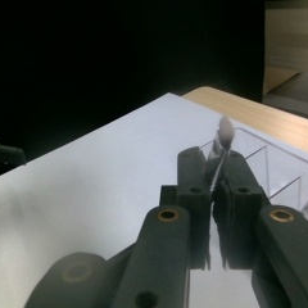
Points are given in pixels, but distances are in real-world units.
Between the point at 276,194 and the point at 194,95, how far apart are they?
47.8 cm

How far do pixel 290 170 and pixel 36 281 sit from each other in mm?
307

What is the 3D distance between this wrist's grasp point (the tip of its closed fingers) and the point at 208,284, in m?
0.202

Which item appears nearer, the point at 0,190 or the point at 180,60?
the point at 0,190

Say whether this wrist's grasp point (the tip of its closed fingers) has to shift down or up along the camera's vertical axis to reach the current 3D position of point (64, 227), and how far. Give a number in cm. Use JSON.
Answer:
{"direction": "down", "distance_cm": 9.5}

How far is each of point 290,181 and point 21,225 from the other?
1.229ft

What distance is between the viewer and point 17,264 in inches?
14.44

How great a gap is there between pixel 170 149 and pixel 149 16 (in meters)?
0.659

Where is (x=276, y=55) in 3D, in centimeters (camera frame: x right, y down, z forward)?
(72.1, -57.9, 156.9)

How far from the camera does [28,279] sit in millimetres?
344

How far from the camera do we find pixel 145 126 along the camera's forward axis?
1.859 ft

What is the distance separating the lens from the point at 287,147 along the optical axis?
39.3 centimetres

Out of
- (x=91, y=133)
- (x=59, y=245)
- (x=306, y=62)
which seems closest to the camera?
(x=59, y=245)

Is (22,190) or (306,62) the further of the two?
(306,62)

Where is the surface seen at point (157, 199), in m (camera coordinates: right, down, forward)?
(0.005, 0.063, 0.387)

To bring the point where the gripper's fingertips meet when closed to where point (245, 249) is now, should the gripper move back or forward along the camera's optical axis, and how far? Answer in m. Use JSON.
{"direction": "back", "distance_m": 0.032}

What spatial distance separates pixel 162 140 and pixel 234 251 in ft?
1.416

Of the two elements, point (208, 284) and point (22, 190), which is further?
point (22, 190)

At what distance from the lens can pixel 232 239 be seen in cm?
7.8

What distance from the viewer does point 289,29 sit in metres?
1.420

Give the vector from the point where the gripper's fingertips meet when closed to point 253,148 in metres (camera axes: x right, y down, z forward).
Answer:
(0.083, -0.012, 0.169)

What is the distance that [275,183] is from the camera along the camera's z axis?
27.7cm

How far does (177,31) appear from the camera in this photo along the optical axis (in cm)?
100.7

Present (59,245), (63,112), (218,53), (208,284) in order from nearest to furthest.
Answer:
(208,284) → (59,245) → (63,112) → (218,53)

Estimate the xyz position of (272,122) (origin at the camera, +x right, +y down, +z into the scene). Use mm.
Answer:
(218, -58, 492)

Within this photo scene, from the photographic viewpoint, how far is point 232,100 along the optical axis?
599mm

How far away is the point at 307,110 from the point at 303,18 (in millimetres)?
527
